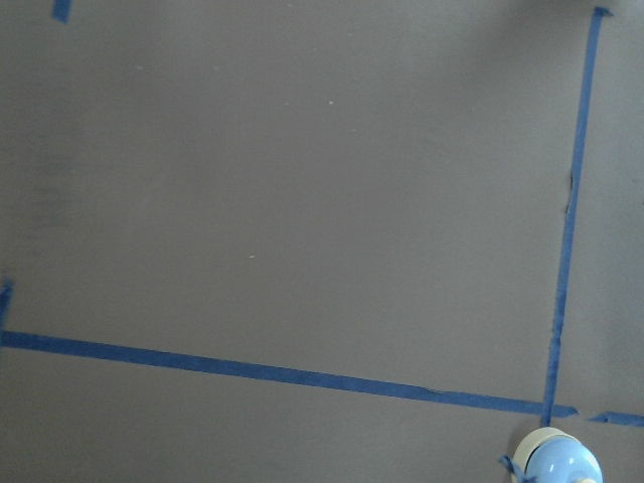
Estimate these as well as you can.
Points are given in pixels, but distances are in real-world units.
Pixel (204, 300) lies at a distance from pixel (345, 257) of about 0.10m.
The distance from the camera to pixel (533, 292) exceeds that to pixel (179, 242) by 0.06m.
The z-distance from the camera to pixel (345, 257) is 0.34m.
